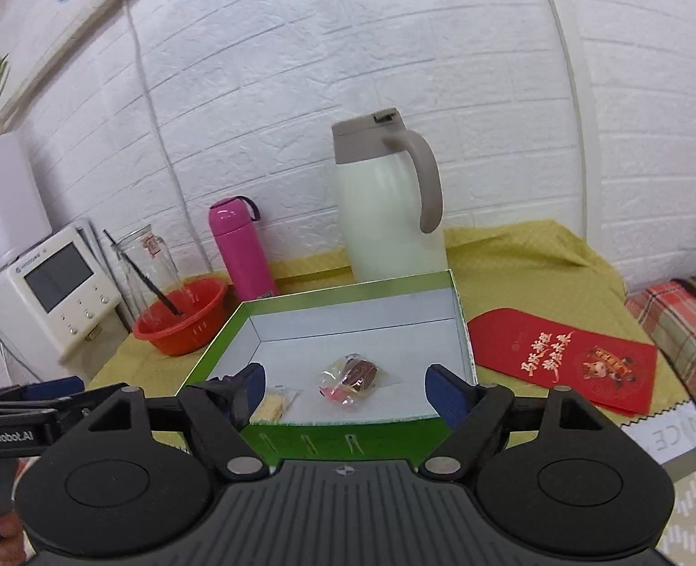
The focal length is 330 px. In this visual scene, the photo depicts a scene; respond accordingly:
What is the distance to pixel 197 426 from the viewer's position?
67 millimetres

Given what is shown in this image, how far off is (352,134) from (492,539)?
37.6 centimetres

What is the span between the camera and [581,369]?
10.26 inches

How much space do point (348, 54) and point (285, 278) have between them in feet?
1.198

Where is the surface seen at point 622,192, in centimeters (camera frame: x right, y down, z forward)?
(44.3, -14.7, 39.7)

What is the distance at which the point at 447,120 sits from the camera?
0.413m

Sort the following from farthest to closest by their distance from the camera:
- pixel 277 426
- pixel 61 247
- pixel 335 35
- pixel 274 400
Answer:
pixel 61 247 > pixel 335 35 > pixel 274 400 > pixel 277 426

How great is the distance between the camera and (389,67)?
38.9cm

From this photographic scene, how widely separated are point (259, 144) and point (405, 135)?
255mm

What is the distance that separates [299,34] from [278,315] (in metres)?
0.398

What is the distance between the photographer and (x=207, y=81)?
1.399 ft

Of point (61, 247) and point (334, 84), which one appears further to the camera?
point (61, 247)

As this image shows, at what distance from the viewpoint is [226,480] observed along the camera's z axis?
5.2 cm

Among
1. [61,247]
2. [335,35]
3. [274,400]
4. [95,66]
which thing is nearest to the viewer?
[274,400]

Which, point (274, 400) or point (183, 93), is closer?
point (274, 400)

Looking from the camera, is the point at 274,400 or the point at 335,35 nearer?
the point at 274,400

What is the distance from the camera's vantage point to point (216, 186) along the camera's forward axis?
0.512 metres

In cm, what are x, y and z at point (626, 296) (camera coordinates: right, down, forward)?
(50.6, 2.4, 45.8)

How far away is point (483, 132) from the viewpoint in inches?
16.22

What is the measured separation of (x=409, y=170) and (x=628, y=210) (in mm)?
402

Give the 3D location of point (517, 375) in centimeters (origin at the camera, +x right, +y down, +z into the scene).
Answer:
(16.3, 8.8, 28.6)

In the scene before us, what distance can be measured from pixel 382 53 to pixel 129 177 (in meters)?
0.499

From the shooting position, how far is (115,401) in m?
0.073
